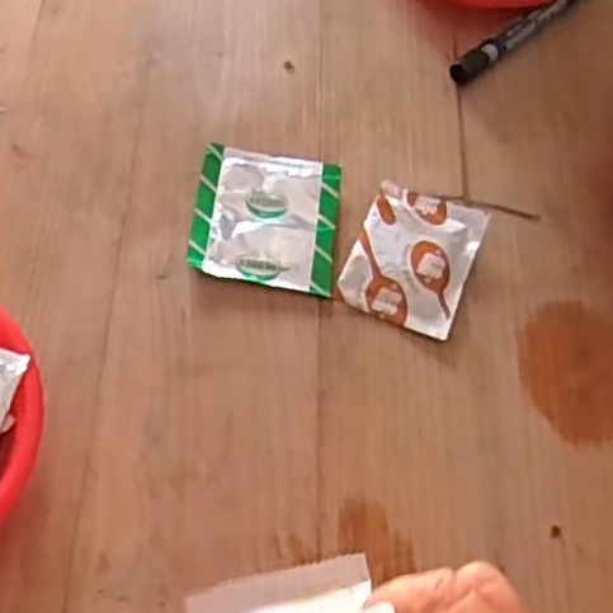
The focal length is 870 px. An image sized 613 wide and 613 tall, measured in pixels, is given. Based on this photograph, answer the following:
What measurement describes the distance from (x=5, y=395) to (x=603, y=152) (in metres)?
0.35

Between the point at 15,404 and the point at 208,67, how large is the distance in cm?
22.9

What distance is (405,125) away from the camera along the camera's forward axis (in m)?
0.49

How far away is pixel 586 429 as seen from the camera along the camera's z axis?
424mm

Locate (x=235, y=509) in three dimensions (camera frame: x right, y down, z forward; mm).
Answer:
(-32, 90, 387)

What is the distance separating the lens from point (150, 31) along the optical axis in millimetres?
505

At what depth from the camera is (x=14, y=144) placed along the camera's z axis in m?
0.46

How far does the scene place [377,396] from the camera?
0.42 meters

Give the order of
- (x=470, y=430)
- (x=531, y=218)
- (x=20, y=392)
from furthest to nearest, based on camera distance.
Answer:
1. (x=531, y=218)
2. (x=470, y=430)
3. (x=20, y=392)

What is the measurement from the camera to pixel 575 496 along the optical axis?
409 mm

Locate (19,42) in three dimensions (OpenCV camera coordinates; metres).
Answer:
(-0.166, -0.153, 0.489)

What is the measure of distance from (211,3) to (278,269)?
0.19 meters

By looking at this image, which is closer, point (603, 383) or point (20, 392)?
point (20, 392)

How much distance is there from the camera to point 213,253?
0.44 metres

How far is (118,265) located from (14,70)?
141 mm

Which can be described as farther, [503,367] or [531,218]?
[531,218]

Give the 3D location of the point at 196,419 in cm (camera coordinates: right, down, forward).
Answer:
(-5.2, 5.3, 40.5)

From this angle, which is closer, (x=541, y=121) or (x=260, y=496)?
(x=260, y=496)

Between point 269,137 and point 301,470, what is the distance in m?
0.19

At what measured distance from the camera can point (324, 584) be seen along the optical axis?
0.993 ft

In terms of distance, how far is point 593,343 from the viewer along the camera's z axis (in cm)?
44.9

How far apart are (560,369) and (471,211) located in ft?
0.30

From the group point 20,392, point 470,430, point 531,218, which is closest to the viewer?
point 20,392
